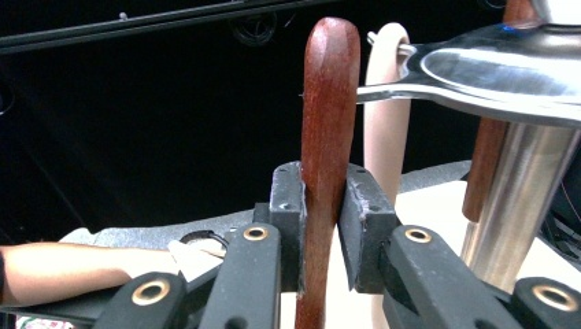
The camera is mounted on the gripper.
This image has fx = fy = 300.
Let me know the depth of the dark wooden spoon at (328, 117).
3.1 inches
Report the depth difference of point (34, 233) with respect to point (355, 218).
49.6 inches
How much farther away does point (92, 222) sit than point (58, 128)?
11.1 inches
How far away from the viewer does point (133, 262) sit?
15.8 inches
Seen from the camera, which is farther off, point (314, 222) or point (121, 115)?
point (121, 115)
